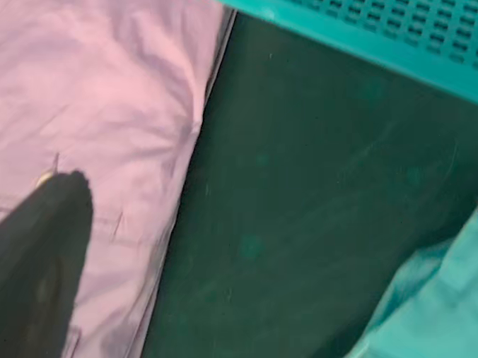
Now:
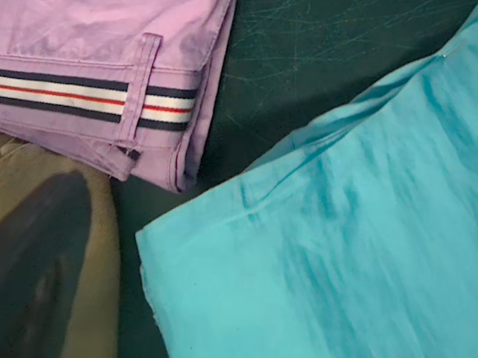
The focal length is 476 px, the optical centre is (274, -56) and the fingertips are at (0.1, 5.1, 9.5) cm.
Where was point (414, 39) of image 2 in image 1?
[325, 336]
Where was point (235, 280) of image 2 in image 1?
out of view
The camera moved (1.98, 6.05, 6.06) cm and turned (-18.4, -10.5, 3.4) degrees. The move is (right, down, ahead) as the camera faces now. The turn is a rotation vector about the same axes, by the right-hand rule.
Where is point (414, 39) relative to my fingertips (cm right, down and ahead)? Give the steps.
Same point in image 1: (325, 336)
Lens distortion: small, but non-square pixels can throw off triangulation
Depth ≈ 23.6 cm
Right of the camera ≈ 6.9 cm
Down from the camera ≈ 4.4 cm
From the fingertips = (right, down, depth) - fingertips = (6.9, 4.4, 23.6) - (0.1, 5.1, 9.5) = (6.8, -0.7, 14.1) cm
Would the fingertips close on that exact spot? no
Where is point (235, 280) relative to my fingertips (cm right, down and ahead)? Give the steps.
Same point in image 1: out of view, so can't triangulate
Depth ≈ 21.5 cm
Right of the camera ≈ -1.8 cm
Down from the camera ≈ 14.2 cm
From the fingertips = (right, down, depth) - fingertips = (-1.8, 14.2, 21.5) - (0.1, 5.1, 9.5) = (-1.9, 9.1, 12.0) cm
Would the fingertips close on that exact spot? no
